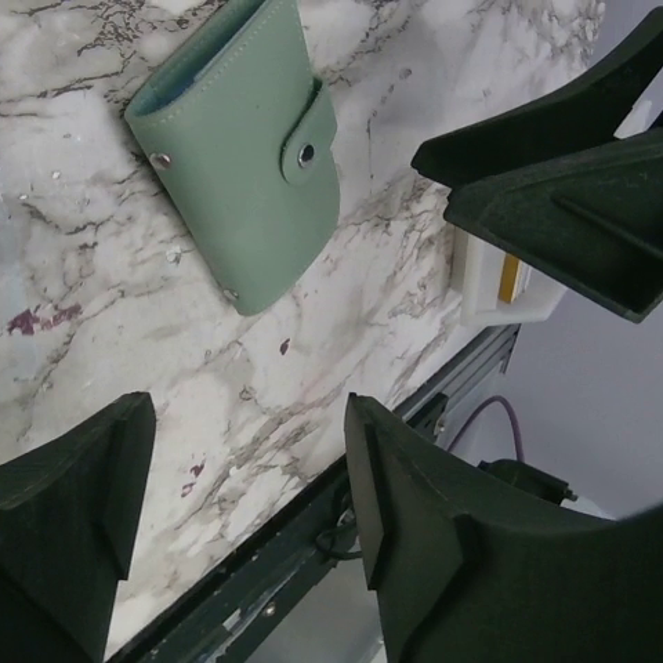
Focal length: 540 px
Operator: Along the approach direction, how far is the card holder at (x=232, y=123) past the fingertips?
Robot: 8.9 cm
